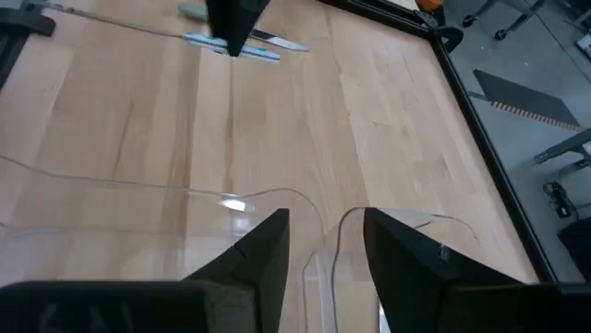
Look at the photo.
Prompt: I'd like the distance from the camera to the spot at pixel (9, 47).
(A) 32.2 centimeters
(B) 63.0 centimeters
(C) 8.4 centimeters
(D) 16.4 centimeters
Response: (A) 32.2 centimeters

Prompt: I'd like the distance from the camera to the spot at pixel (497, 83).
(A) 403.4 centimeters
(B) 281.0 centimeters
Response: (B) 281.0 centimeters

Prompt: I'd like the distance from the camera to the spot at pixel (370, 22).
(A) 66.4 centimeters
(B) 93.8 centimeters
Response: (A) 66.4 centimeters

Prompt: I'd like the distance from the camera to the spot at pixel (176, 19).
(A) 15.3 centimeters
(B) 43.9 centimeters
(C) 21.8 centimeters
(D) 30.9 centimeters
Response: (B) 43.9 centimeters

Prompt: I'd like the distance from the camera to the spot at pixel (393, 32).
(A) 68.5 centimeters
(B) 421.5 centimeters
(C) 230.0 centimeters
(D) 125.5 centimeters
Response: (A) 68.5 centimeters

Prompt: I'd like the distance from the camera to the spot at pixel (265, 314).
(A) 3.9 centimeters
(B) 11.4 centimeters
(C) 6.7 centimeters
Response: (C) 6.7 centimeters

